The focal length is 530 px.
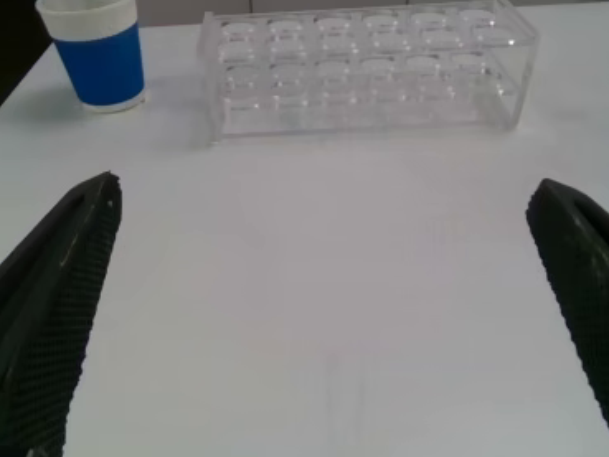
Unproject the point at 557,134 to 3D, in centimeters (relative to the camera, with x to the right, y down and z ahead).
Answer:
(18.7, -7.0, 40.5)

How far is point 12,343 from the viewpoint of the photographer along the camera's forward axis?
0.240 ft

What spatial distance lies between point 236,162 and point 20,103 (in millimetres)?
232

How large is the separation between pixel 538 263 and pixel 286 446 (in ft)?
0.58

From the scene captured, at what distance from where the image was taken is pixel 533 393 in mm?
252

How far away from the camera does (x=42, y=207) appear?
0.36 metres

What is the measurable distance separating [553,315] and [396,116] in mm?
193

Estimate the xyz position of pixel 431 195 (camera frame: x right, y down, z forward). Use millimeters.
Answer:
(83, -22, 356)

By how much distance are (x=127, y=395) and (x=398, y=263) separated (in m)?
0.16

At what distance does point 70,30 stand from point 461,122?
31.0 centimetres

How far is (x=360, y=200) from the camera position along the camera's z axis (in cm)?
35.4

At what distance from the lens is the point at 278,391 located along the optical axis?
0.25 metres

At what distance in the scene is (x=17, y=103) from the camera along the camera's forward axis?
18.40 inches

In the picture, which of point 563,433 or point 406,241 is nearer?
point 563,433

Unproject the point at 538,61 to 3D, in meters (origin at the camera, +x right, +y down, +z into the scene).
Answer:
(0.214, -0.153, 0.495)

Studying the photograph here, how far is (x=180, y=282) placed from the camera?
0.30 metres

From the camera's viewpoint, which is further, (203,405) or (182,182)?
(182,182)

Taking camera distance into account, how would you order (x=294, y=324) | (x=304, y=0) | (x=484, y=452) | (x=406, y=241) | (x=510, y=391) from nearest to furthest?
1. (x=484, y=452)
2. (x=510, y=391)
3. (x=294, y=324)
4. (x=406, y=241)
5. (x=304, y=0)

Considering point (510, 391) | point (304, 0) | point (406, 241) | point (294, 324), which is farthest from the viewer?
point (304, 0)

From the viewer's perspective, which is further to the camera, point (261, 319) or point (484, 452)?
point (261, 319)

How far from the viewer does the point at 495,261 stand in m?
0.31

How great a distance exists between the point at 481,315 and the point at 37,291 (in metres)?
0.24

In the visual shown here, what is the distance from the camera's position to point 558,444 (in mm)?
235
